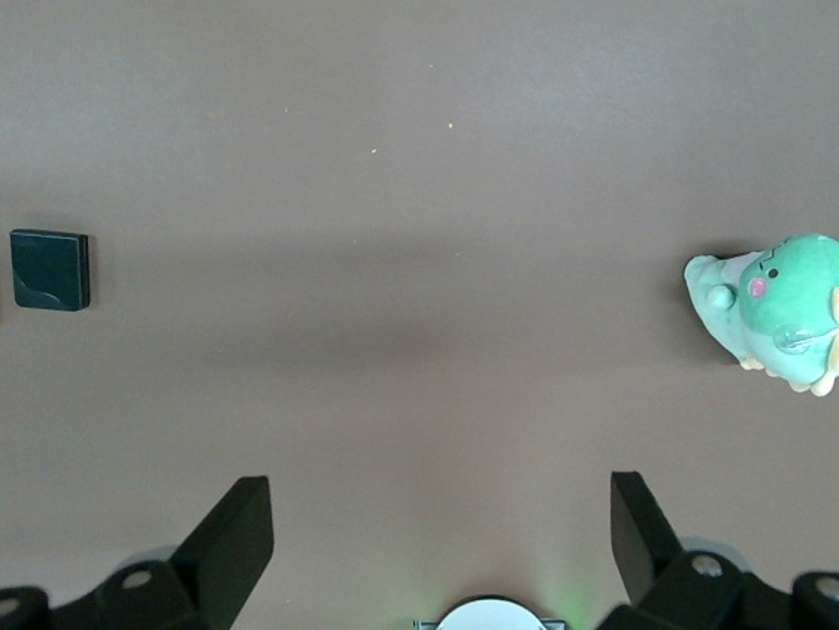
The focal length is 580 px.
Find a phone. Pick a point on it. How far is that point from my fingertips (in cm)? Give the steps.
Where the fingertips would meet: pixel (441, 484), depth ~ 16.4 cm
Phone: pixel (51, 269), depth ~ 61.0 cm
Ahead = object depth - fingertip depth = 61.0 - 16.4 = 44.6 cm
Right of the fingertips ~ -44.6 cm
Down from the fingertips ~ -6.5 cm
Straight-line distance = sqrt(ahead**2 + right**2 + down**2) = sqrt(44.6**2 + (-44.6)**2 + (-6.5)**2) = 63.4 cm
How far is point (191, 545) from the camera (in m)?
0.114
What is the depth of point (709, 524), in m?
0.685
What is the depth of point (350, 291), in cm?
63.1
